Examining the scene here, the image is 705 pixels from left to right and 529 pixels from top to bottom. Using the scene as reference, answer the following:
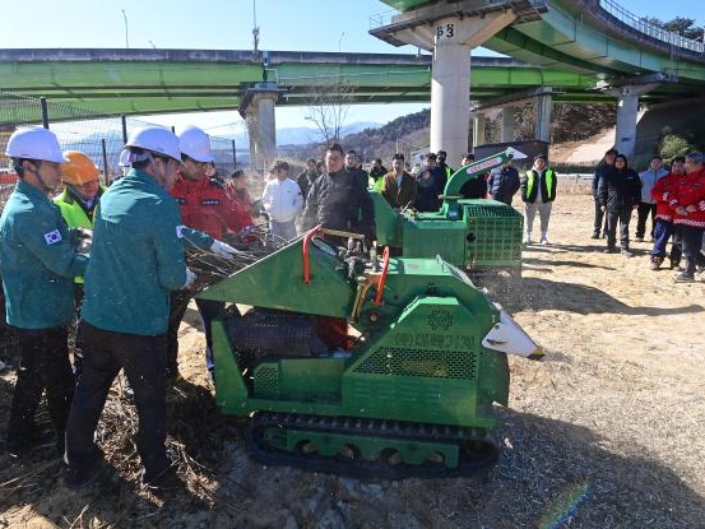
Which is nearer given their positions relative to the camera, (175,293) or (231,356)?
(231,356)

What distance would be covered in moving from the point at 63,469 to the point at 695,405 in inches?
177

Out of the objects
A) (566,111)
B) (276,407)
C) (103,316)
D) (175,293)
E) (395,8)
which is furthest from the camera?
(566,111)

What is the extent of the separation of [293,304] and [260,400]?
644 millimetres

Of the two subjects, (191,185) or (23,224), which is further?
(191,185)

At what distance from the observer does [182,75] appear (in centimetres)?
2464

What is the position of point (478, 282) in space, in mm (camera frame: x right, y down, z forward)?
(1722, 245, 7137)

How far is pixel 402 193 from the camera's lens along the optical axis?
879cm

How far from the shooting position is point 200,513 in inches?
110

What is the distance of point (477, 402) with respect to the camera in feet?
10.0

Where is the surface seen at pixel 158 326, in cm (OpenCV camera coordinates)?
(-104, 34, 275)

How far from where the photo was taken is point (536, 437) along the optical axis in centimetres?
355

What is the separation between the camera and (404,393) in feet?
9.83

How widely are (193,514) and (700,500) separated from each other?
2846 millimetres

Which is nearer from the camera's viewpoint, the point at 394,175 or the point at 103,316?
the point at 103,316

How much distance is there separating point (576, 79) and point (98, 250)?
132ft

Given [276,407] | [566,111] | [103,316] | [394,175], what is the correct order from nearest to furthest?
[103,316] < [276,407] < [394,175] < [566,111]

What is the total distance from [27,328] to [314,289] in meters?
1.70

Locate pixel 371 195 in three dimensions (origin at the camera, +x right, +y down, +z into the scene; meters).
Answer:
(0.23, -0.83, 6.29)

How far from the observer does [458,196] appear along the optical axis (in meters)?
6.63

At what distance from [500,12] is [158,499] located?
58.3ft

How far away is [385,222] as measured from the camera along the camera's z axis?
6544mm

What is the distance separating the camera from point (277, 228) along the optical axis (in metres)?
7.44
